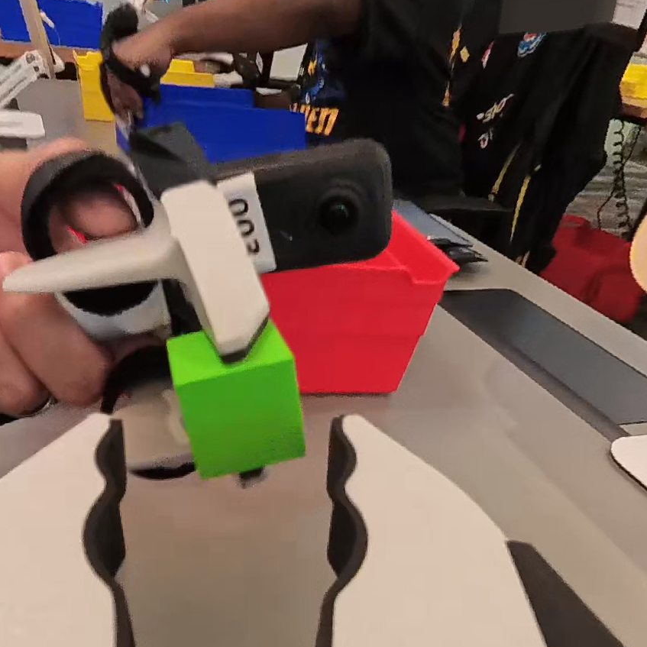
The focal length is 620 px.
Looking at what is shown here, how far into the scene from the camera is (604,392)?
55.6cm

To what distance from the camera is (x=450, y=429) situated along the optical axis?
1.503 ft

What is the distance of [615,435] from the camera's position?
0.49 meters

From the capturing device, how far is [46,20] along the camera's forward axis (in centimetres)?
190.2

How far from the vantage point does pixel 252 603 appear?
0.27 m

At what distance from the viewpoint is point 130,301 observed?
18.4 centimetres

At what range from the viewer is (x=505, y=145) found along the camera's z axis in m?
1.59

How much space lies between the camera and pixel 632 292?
2630 millimetres
